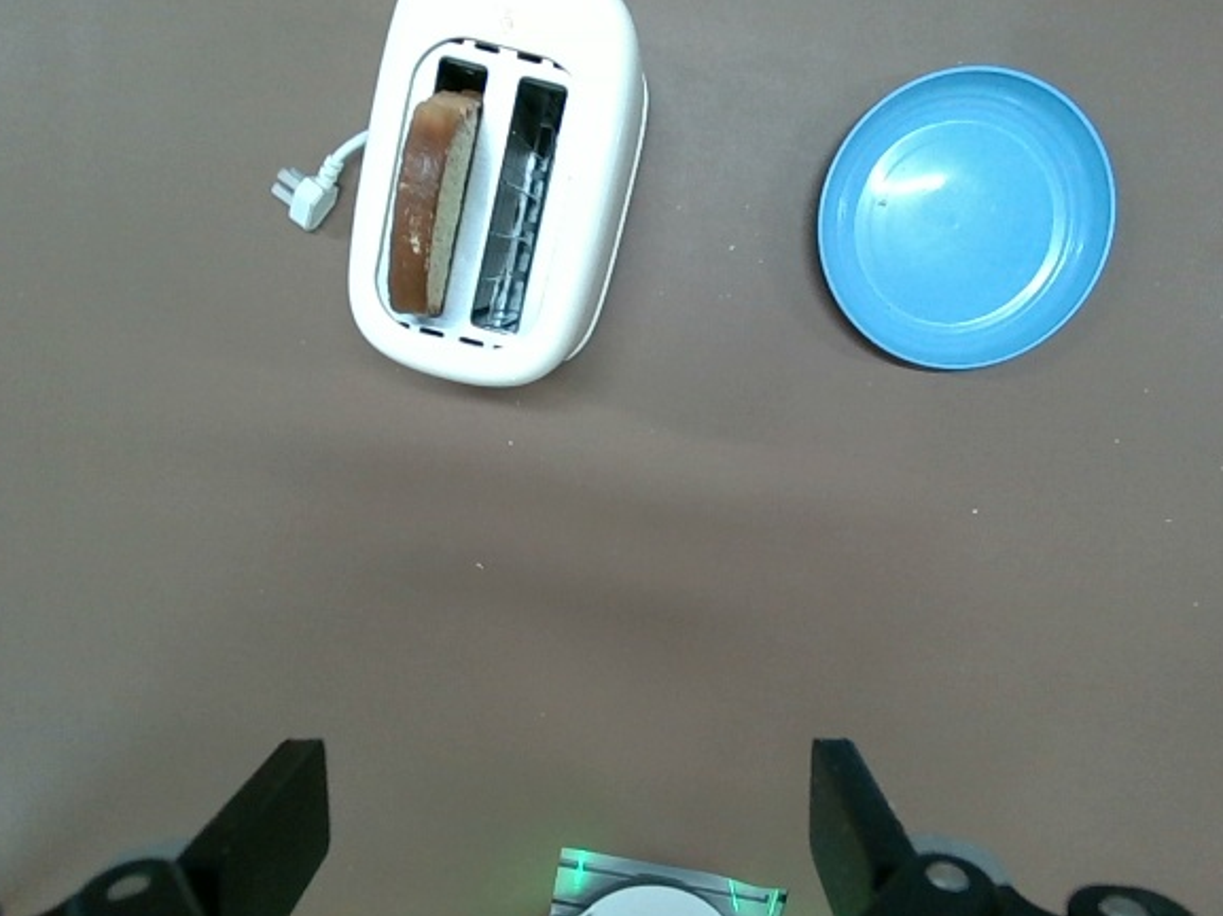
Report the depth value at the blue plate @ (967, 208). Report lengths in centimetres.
56.4 cm
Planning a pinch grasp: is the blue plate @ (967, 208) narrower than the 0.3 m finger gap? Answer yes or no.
yes
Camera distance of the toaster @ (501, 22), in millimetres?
403 mm
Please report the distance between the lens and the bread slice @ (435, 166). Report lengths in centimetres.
36.6 cm
